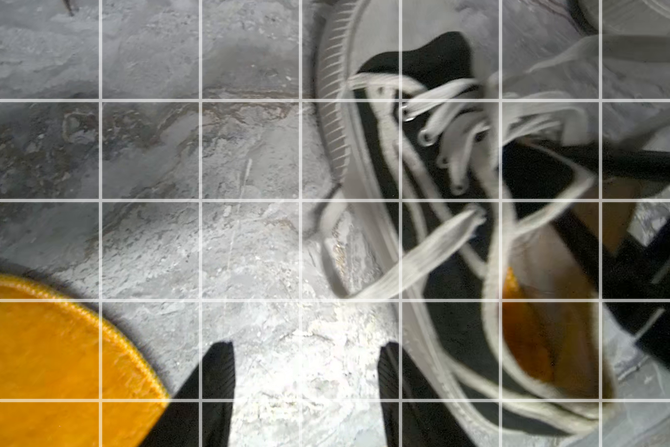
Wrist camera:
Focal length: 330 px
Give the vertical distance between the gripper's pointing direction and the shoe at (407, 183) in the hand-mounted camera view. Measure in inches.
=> Up by 0.3 inches
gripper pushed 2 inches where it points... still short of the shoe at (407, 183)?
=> Yes
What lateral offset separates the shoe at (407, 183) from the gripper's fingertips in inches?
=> Right by 2.0 inches
